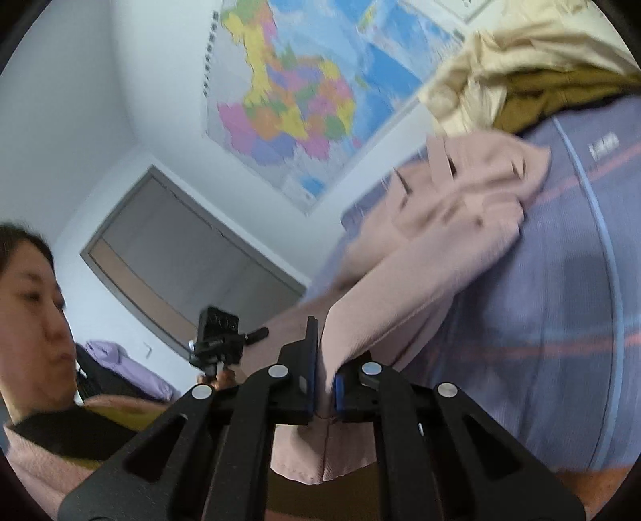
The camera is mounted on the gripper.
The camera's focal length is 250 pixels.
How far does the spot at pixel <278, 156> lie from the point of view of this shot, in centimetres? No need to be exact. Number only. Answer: 91
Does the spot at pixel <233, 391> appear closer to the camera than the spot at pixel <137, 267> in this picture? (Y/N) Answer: Y
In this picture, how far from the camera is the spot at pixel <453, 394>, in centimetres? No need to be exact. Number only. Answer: 7
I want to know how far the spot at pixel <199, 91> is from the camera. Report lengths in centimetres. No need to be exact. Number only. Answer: 77
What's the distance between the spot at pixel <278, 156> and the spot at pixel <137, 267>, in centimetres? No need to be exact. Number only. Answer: 137
